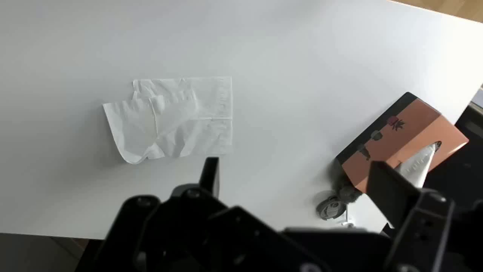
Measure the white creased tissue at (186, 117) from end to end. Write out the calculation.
Real span ≈ 28.6 cm
Edge pixels: (108, 124), (232, 114)
Apparent span = √((232 - 108)² + (124 - 114)²) = 124 px
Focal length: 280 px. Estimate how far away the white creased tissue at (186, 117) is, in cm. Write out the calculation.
Depth = focal length · real span / apparent span = 280 · 28.6 / 124 = 64.6 cm
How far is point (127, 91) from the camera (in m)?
0.615
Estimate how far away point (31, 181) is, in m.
0.724
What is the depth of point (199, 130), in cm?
68.1
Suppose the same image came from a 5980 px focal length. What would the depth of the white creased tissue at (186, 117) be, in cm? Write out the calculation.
Depth = focal length · real span / apparent span = 5980 · 28.6 / 124 = 1379.3 cm
